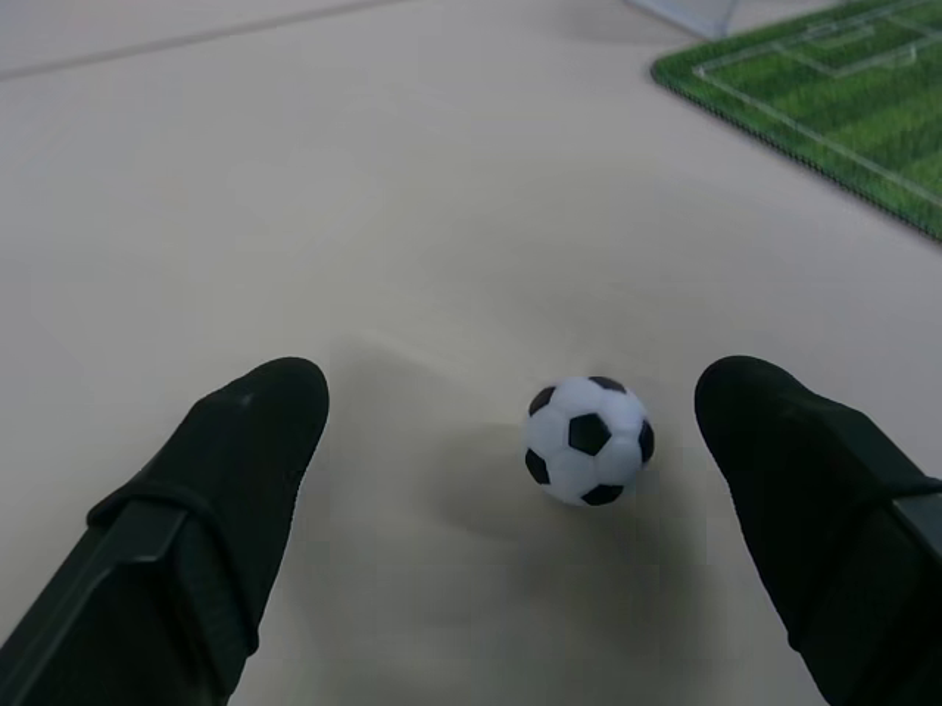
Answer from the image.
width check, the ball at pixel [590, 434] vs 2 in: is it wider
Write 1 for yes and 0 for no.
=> 0
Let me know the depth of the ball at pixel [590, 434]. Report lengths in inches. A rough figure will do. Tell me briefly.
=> About 4 in from the camera.
